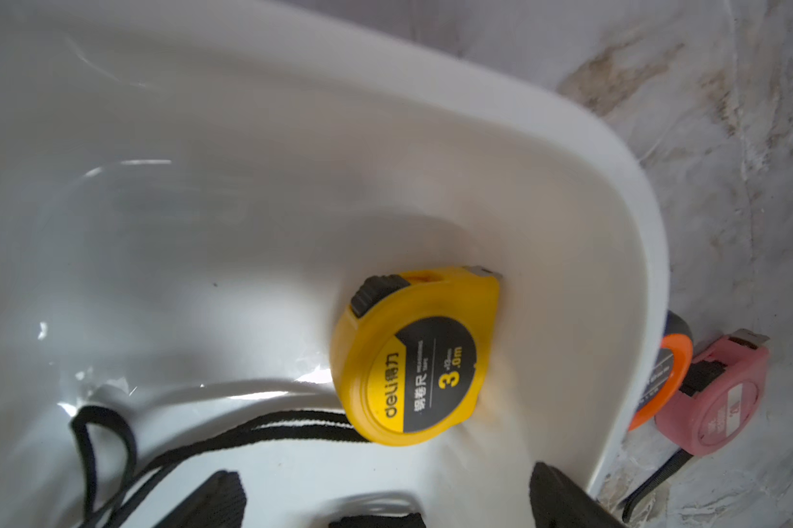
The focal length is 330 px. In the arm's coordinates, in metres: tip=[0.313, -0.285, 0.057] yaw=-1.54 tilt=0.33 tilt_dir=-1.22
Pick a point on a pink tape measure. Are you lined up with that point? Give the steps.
Pink tape measure: at (712, 406)
Spot straight below the gripper: (376, 454)
Gap right in the image ≈ 0.193 m
Gap up in the image ≈ -0.034 m, after correcting for the viewing angle (in raw pixels, the point is above the landing spot)
Image right, in the arm's axes = (cos(yaw), sin(yaw)) = (cos(-1.54), sin(-1.54)) = (0.031, -1.000)
Image up, in the arm's axes = (-sin(yaw), cos(yaw)) = (1.000, 0.031)
Move = gap right × image right + gap up × image up = 0.193 × (0.031, -1.000) + (-0.034) × (1.000, 0.031) = (-0.028, -0.194) m
New position = tip + move = (0.313, -0.285) + (-0.028, -0.194) = (0.285, -0.479) m
Length of the move = √((-0.028)² + (-0.194)²) = 0.196 m
Lined up (within 0.02 m)? 0.196 ≥ 0.02, so no
